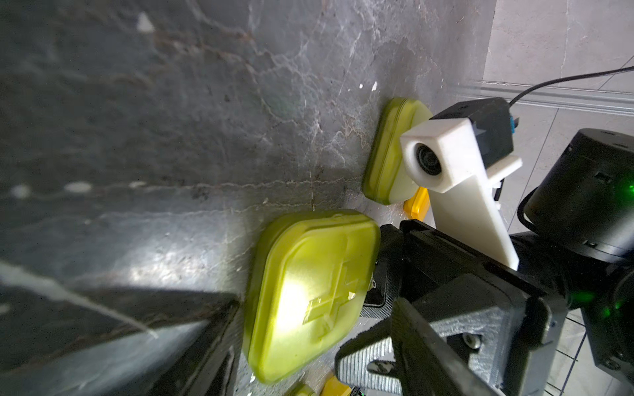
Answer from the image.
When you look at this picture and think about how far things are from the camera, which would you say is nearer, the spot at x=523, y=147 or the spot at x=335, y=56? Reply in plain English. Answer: It's the spot at x=335, y=56.
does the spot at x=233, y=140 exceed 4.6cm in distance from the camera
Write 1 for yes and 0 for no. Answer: 1
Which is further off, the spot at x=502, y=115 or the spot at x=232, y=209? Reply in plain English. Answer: The farther one is the spot at x=502, y=115.
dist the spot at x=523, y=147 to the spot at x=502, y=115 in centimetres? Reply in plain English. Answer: Roughly 70.1cm in a straight line.
